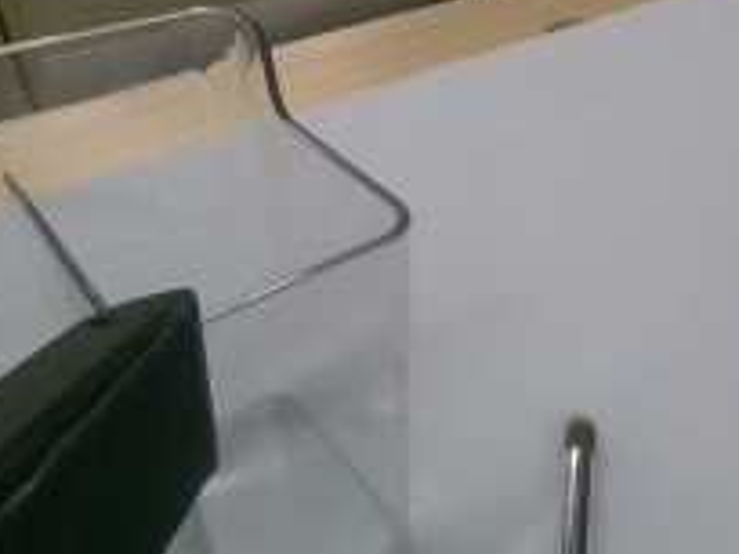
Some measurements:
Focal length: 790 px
Operator: Less than 29 cm between the lens and the point at (150, 244)?
Robot: Yes
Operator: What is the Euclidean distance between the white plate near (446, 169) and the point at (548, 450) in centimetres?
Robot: I can't spot any white plate.
Operator: Where in the image do you see a brush, and how far from the camera (in centimetres)?
Robot: (570, 541), 17.1 cm
Operator: camera to the box near (233, 320) distance pls
(Unit: centimetres)
Robot: 10.8 cm, roughly.
